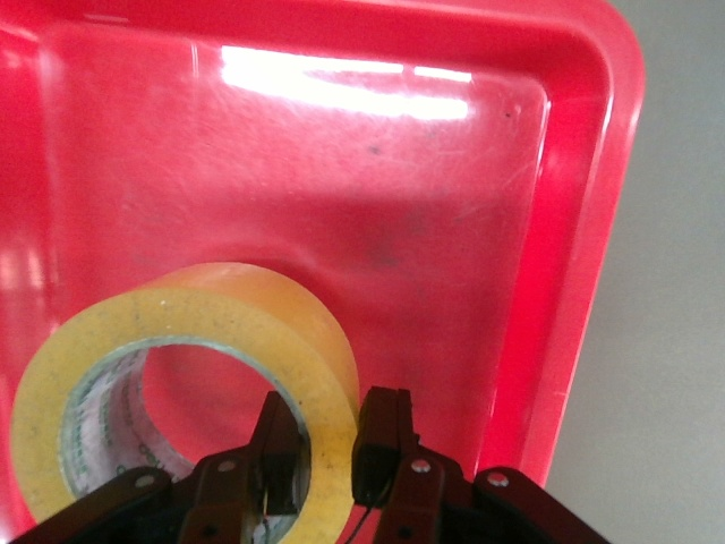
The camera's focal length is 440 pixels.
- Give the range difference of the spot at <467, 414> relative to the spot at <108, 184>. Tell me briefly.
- Depth-wise, the spot at <467, 414> exceeds the spot at <108, 184> by 3.1 centimetres.
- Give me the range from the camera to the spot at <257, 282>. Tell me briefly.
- The spot at <257, 282> lies at roughly 14.1 centimetres from the camera.
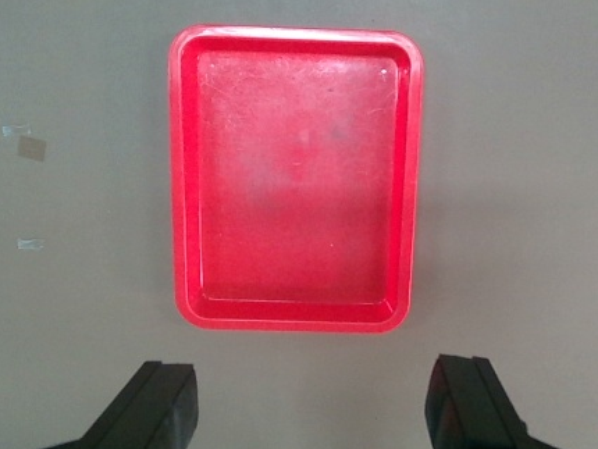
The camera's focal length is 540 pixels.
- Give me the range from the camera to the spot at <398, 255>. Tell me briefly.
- The spot at <398, 255> lies at roughly 60.1 centimetres from the camera.
